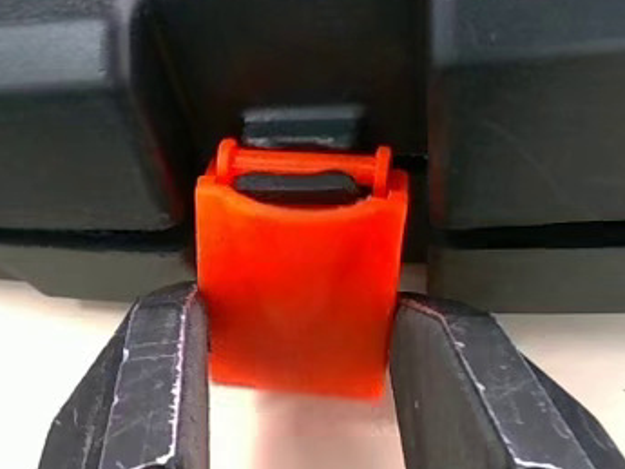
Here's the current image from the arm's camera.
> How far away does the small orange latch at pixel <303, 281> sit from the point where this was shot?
about 95 mm
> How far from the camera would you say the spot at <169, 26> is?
about 86 mm
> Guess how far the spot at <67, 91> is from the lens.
about 84 mm
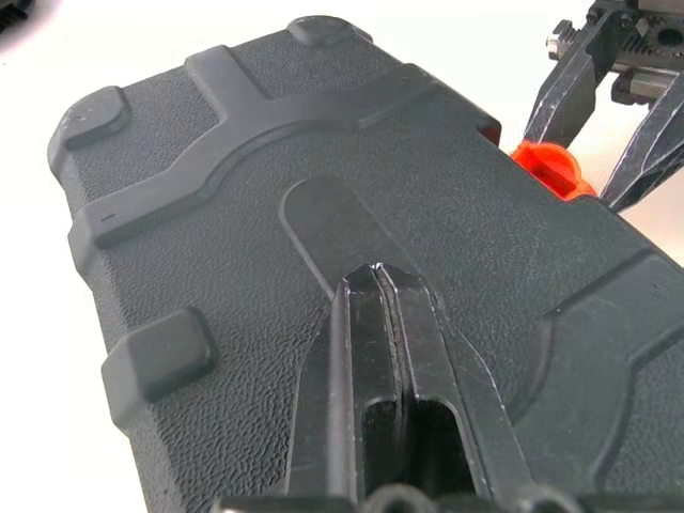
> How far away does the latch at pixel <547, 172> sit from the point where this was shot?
about 138 mm
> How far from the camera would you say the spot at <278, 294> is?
about 109 mm
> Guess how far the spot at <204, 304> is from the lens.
about 109 mm
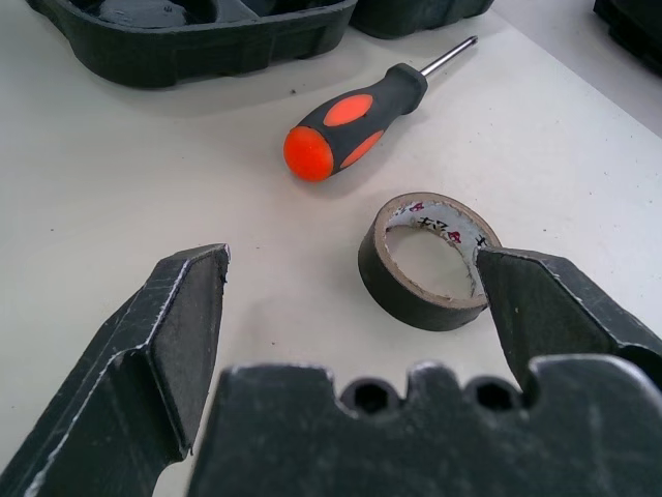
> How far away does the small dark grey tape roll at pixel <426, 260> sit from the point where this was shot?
about 159 mm
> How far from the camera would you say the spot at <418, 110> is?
about 214 mm
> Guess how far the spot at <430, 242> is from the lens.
about 165 mm
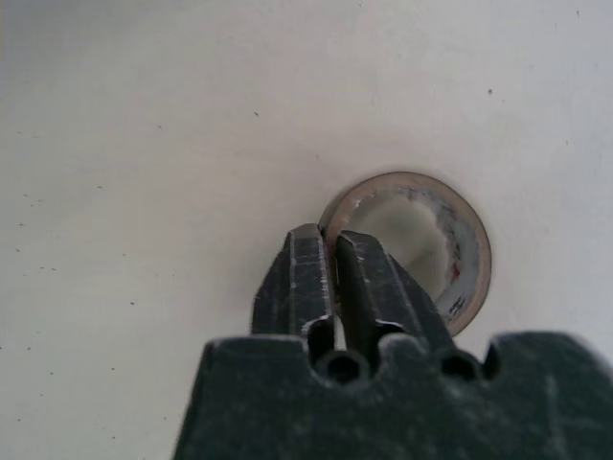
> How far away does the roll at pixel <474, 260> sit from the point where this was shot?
about 120 mm
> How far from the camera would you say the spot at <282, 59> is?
about 122 mm
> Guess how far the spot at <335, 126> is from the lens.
about 122 mm
